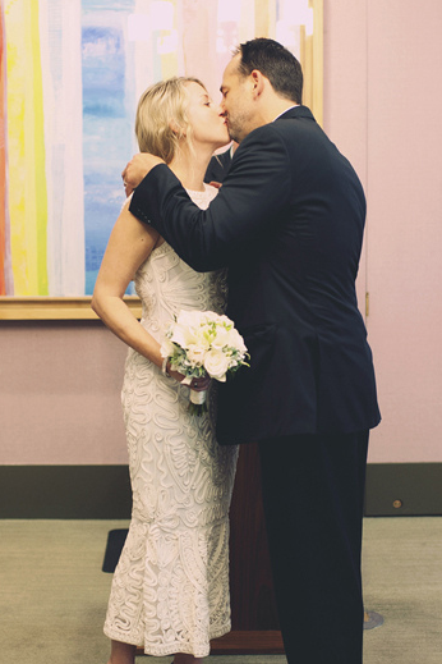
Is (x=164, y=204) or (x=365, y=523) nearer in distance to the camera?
(x=164, y=204)

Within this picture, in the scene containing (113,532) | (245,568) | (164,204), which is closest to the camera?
(164,204)

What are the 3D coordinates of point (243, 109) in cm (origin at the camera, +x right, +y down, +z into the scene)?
(6, -57, 204)

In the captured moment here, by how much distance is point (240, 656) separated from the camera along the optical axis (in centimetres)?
254

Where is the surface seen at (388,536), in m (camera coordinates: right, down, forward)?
(0.78, 0.95, 3.63)

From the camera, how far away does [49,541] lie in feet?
11.8

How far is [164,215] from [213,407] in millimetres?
521

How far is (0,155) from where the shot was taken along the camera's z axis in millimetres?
3853

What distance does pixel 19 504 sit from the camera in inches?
155

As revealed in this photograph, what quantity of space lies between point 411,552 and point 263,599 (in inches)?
43.7

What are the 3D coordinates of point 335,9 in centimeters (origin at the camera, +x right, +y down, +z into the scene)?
(55, -154, 384)

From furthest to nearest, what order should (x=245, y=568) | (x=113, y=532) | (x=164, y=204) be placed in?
(x=113, y=532)
(x=245, y=568)
(x=164, y=204)

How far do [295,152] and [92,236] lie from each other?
220 centimetres

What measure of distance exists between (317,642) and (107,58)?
9.62 ft

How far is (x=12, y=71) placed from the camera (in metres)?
3.84

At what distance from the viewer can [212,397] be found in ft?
6.77

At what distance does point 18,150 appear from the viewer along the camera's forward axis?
385 cm

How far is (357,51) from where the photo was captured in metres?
3.85

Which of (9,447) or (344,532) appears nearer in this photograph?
(344,532)

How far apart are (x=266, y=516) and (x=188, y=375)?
1.41 ft

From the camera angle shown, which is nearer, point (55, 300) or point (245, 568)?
point (245, 568)

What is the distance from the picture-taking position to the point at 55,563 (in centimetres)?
332

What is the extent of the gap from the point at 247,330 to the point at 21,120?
2.44m
